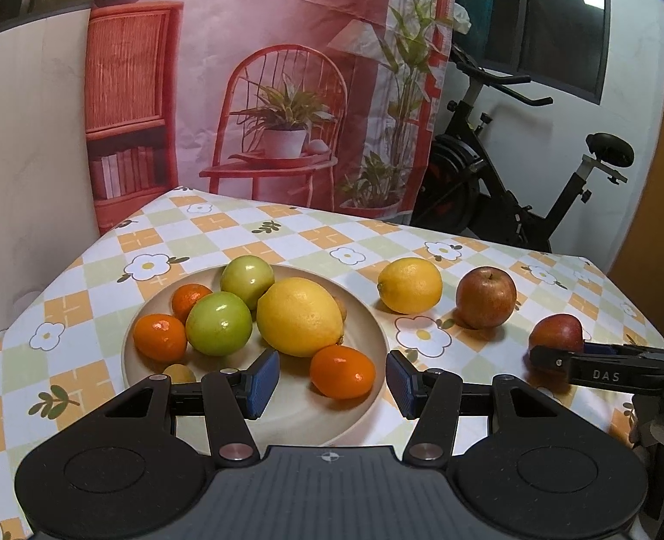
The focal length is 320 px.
The point at x=90, y=342 — depth? Measure in mm.
Close to 210 mm.

How far away from the viewer does the point at x=63, y=204 sit? Measure in mm.
It's 713 mm away.

Range to the point at x=109, y=464? Measure in mm.
Roughly 45 mm from the viewpoint.

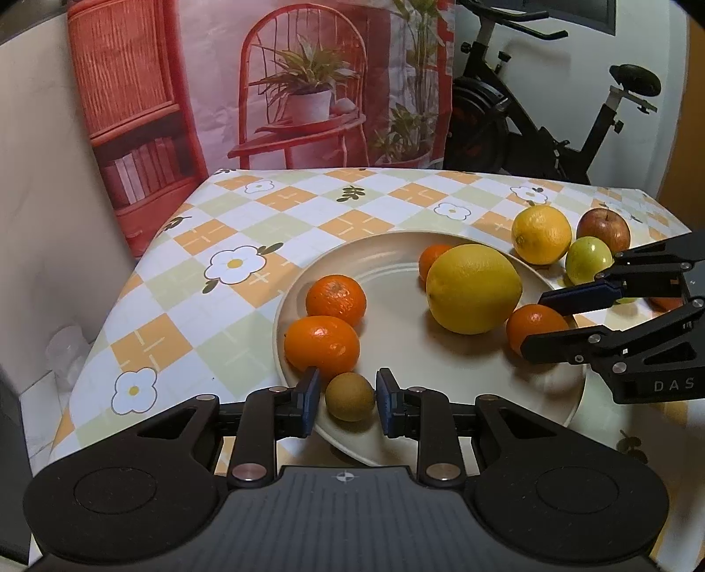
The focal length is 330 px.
The point at x=155, y=122 — depth? Measure in mm.
Close to 481 mm.

How far away from the viewer does the point at x=502, y=93 sit? Measure in mm.
It's 1024 mm away.

Range to the point at x=265, y=126? Measure in mm.
Roughly 677 mm from the viewpoint.

